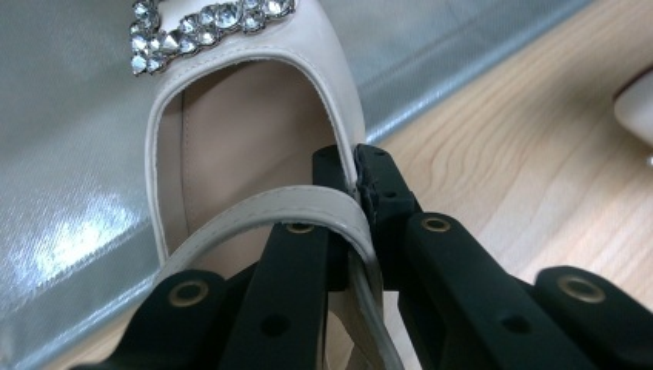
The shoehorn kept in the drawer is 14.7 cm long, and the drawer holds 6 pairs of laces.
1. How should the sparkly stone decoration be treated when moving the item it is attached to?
Avoid pulling or pressing on the stones, as they could come loose.
2. I want to know how far the spot at (x=68, y=154) is from the camera. Give it in centimeters.
15.4 centimetres
3. Is the surface at (x=621, y=247) nearer to the point the photo was taken from than the surface at (x=185, y=259)? Answer yes or no.
no
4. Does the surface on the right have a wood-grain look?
Yes, it is light brown with a visible wood grain.
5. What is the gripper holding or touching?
The side of a pale shoe
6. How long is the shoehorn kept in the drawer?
14.7 cm
7. Need depth of the beige heeled shoe at (x=230, y=131) from the camera. Give it in centimeters.
15.2 centimetres
8. How much more remote from the camera is the surface at (x=105, y=93) than the surface at (x=399, y=204) in centimeters?
7.6 centimetres
